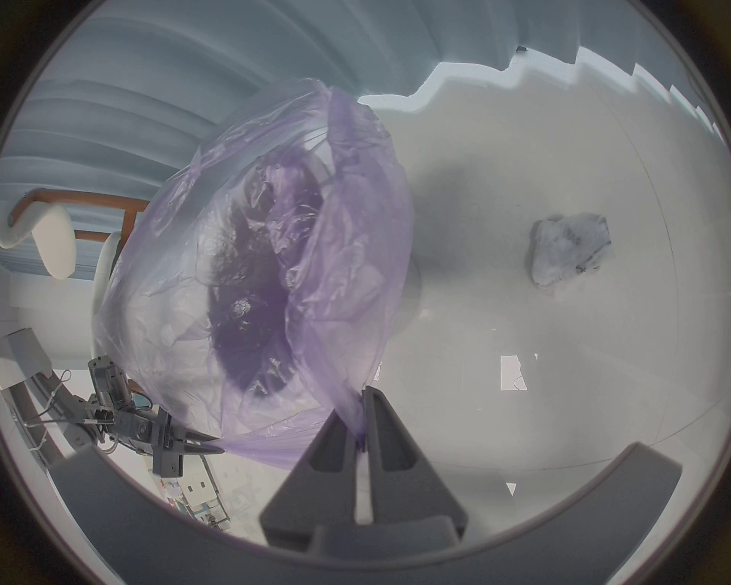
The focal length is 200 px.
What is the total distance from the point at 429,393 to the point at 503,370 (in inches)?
4.68

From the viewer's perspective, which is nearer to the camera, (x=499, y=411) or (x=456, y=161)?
(x=499, y=411)

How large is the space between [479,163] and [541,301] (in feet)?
0.76

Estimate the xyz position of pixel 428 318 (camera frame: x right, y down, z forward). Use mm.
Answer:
(99, 40, 299)

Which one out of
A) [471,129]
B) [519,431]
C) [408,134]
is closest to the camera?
[519,431]

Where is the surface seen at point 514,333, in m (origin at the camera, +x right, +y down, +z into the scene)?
(0.207, 0.056, 0.229)

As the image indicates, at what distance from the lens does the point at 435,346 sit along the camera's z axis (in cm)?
28.8

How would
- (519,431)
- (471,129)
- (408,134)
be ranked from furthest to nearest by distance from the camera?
(408,134) > (471,129) > (519,431)

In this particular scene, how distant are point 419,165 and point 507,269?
9.14 inches

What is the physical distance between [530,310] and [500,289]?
0.05m

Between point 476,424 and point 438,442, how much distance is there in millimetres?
72

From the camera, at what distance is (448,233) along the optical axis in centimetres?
28.6

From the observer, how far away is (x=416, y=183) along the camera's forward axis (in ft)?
1.03

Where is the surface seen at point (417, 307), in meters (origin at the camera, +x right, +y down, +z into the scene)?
(0.084, 0.023, 0.309)

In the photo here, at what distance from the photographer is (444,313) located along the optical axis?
0.934 ft

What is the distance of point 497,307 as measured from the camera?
245 mm

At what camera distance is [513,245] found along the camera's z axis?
0.23 m

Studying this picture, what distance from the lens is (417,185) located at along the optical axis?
0.31 metres

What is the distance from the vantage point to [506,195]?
23.6cm

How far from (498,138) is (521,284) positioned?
0.24m

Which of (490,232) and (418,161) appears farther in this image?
(418,161)

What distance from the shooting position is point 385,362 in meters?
0.33

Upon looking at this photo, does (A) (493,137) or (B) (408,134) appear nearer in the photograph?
(A) (493,137)
